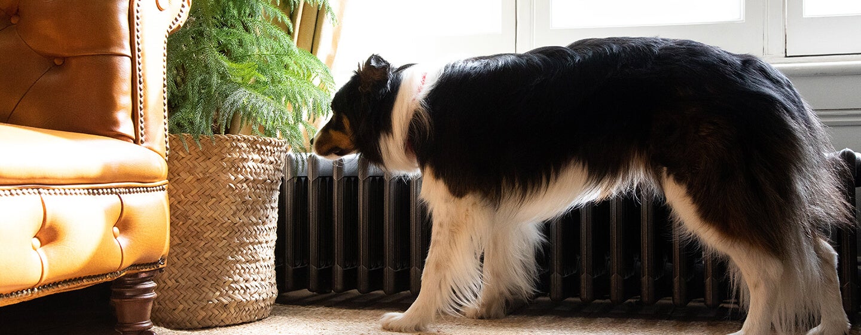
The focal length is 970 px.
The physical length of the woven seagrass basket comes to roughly 0.34 meters.
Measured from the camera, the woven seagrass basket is 1.72 meters away.
